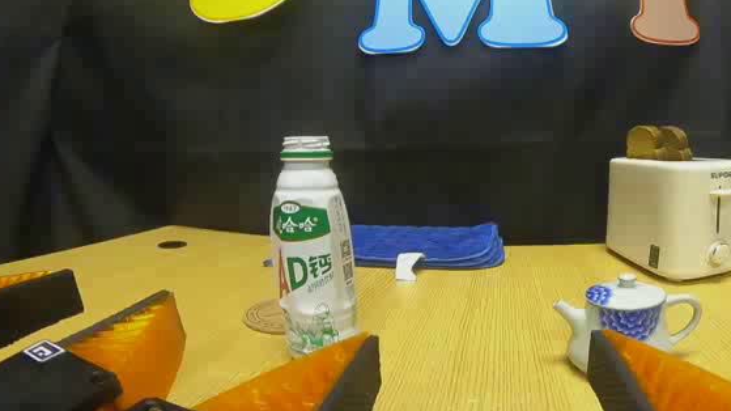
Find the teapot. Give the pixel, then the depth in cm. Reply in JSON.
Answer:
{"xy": [632, 318], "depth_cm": 22.6}

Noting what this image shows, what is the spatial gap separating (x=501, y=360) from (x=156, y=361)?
0.27m

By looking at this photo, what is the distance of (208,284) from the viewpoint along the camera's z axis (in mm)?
516

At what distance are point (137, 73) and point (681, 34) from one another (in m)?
1.08

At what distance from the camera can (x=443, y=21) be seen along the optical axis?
62.3cm

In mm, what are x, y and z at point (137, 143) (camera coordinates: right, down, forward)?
(-491, -127, 776)

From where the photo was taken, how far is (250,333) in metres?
0.38

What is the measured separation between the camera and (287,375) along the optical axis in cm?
12.3

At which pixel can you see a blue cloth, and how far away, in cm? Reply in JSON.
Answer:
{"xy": [426, 245], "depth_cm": 60.4}

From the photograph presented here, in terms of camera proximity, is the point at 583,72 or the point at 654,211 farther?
the point at 583,72

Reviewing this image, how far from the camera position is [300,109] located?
72.0 centimetres

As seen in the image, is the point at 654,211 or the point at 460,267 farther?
the point at 460,267

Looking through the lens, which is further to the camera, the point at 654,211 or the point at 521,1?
the point at 521,1

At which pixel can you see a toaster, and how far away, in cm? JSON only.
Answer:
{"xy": [674, 215], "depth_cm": 37.9}

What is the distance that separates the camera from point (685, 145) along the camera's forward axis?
1.389ft

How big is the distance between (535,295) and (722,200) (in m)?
0.26

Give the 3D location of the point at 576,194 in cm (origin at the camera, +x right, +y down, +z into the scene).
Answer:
(34.9, -1.6, 63.1)

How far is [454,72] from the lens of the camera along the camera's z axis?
2.094 feet

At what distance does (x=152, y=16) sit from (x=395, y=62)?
560 mm

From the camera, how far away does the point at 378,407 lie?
0.826 ft
